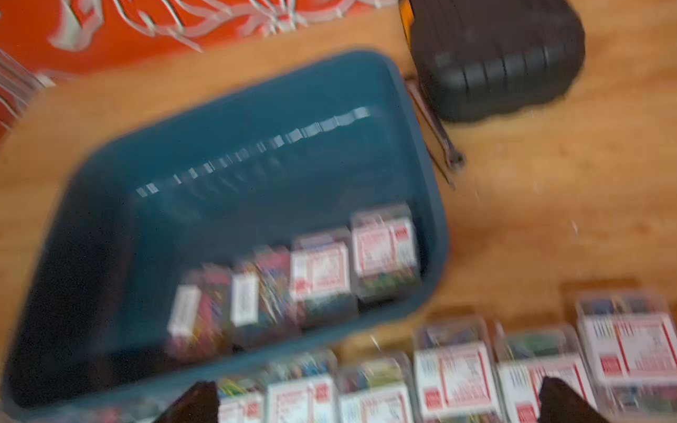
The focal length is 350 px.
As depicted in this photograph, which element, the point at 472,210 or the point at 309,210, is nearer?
the point at 472,210

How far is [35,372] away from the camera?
1.066ft

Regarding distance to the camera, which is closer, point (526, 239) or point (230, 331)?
point (526, 239)

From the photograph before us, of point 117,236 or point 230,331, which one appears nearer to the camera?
point 230,331

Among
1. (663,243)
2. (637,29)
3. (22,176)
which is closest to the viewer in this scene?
(663,243)

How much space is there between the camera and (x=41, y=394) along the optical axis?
1.043 feet

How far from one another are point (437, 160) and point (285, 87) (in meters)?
0.171

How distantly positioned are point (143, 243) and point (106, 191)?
0.069 meters

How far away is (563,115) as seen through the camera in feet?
1.021

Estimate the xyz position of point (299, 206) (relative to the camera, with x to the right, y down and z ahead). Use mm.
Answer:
(-38, -6, 368)

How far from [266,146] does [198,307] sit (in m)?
0.179

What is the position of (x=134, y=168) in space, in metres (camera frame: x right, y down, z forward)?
(-0.229, -0.047, 0.432)

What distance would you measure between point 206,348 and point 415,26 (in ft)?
1.102

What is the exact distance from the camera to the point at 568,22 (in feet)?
0.899

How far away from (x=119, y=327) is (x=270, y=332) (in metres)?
0.179

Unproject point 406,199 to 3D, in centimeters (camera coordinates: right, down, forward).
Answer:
(6.5, -1.1, 32.6)

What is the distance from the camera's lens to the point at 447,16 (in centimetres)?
32.7

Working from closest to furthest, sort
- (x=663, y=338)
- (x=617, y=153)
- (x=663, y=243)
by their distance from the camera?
(x=663, y=338) → (x=663, y=243) → (x=617, y=153)

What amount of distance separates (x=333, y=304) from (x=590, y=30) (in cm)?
37.4

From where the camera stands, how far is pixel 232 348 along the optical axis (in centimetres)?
31.4

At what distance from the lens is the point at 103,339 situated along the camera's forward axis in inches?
14.93

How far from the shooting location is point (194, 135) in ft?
1.336

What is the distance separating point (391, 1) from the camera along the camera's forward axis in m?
0.503
